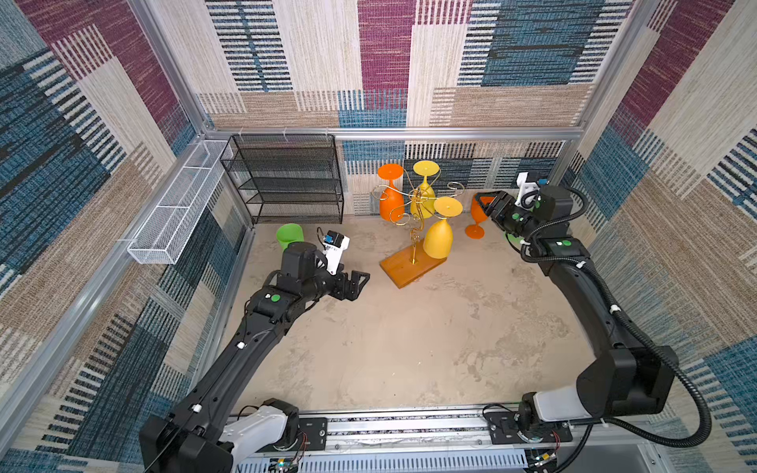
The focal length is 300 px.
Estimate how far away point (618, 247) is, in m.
0.854
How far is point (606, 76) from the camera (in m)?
0.852
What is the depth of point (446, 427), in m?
0.769
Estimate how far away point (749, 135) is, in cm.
54.0
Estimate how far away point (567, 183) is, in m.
1.089
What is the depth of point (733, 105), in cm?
56.5
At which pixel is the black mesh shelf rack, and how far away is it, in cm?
(282, 179), 113.0 cm
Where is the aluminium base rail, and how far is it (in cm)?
(445, 442), 73.9 cm
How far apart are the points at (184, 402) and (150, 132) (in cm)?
67.4
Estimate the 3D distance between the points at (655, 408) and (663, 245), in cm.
44.7
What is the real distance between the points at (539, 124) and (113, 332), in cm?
128.3
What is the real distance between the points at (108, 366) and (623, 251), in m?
1.276
